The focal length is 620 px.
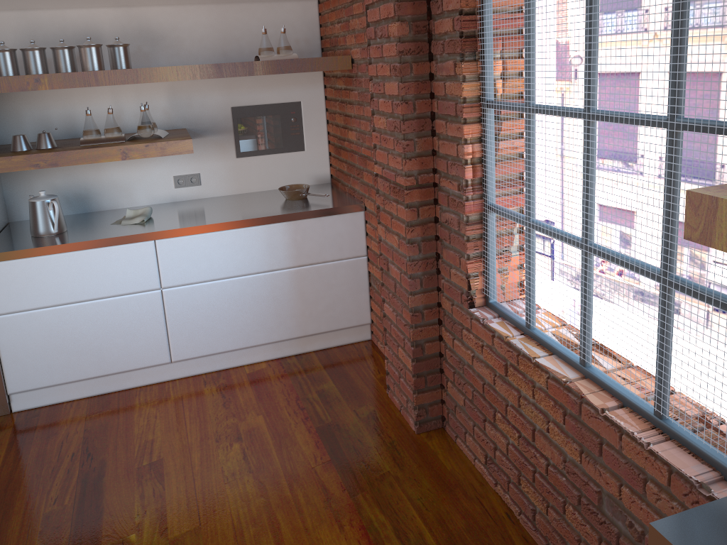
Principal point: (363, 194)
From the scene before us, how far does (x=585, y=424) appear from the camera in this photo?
6.07 ft

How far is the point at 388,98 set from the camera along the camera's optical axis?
2.70m

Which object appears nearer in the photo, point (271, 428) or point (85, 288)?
point (271, 428)

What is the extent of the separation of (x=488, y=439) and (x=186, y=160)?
2.50 meters

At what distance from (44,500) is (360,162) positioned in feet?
7.23

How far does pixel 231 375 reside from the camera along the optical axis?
11.5 feet

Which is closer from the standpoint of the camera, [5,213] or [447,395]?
[447,395]

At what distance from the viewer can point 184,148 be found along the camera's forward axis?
10.9 feet

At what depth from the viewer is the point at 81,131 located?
3.74m

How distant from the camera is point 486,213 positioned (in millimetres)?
2409

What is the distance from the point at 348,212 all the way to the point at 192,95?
4.13 feet

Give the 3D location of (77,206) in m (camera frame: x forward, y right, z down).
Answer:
(3.81, -1.75, 0.07)

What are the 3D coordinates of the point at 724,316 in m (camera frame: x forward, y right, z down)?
(5.25, 3.03, 1.03)

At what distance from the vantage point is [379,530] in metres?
2.29

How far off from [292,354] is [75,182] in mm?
1671

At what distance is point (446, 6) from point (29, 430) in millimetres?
2809

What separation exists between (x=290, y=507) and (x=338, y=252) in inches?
58.8

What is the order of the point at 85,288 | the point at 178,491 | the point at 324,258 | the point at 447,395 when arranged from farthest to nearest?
the point at 324,258 > the point at 85,288 > the point at 447,395 > the point at 178,491

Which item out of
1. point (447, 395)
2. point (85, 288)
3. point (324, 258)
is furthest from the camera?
point (324, 258)

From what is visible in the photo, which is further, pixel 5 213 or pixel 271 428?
pixel 5 213

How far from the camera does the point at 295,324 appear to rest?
364 centimetres

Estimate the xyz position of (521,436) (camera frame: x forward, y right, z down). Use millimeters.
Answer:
(2231, 564, 868)

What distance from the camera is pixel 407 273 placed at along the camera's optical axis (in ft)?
9.02
